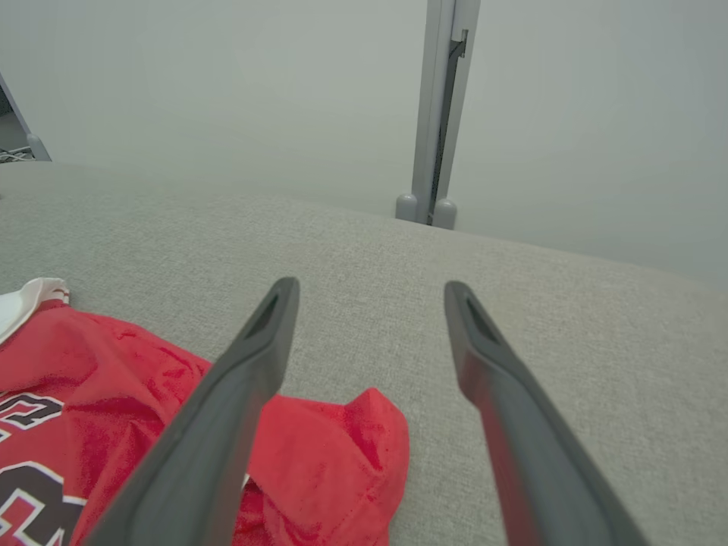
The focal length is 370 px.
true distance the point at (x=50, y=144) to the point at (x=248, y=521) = 113.3 centimetres.
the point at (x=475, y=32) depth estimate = 47.4 centimetres.
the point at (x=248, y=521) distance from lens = 15.9 centimetres.
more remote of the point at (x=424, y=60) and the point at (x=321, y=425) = The point at (x=424, y=60).
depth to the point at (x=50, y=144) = 91.0 centimetres.
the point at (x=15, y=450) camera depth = 18.3 centimetres.
